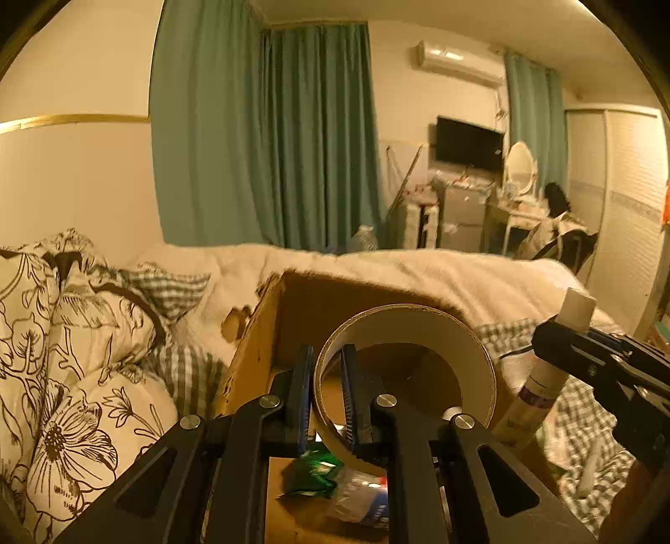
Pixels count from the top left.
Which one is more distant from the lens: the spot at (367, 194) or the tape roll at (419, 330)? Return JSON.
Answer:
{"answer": "spot at (367, 194)"}
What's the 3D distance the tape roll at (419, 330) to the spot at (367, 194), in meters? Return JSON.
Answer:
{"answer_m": 2.218}
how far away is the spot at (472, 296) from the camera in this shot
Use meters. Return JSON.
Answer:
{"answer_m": 0.472}
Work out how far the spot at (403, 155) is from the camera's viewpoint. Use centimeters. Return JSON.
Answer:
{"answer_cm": 197.7}
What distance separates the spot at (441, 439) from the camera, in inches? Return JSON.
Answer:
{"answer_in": 2.4}
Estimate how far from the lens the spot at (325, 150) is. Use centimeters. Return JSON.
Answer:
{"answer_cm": 205.3}
